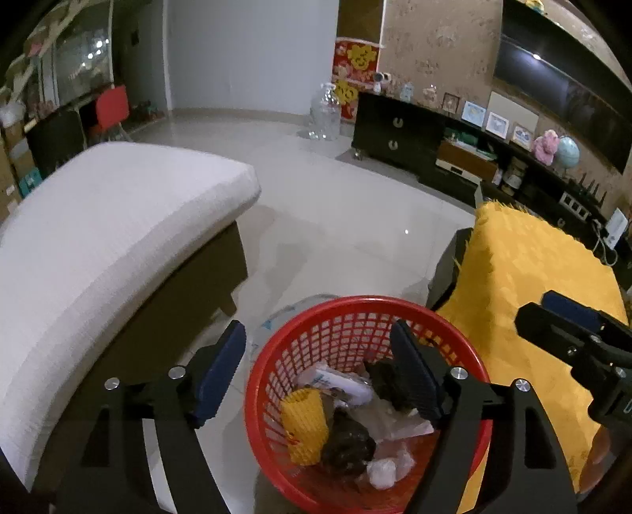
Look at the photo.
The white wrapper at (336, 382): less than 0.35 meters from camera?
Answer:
Yes.
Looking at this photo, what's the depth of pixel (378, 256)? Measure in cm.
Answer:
It's 84.8 centimeters away.
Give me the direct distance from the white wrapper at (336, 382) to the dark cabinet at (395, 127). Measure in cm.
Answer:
Somewhere around 132.6 centimeters.
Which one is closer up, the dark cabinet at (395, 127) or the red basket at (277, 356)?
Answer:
The red basket is closer.
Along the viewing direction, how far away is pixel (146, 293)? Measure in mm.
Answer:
Its depth is about 276 millimeters.
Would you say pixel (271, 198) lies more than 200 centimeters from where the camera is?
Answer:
No.
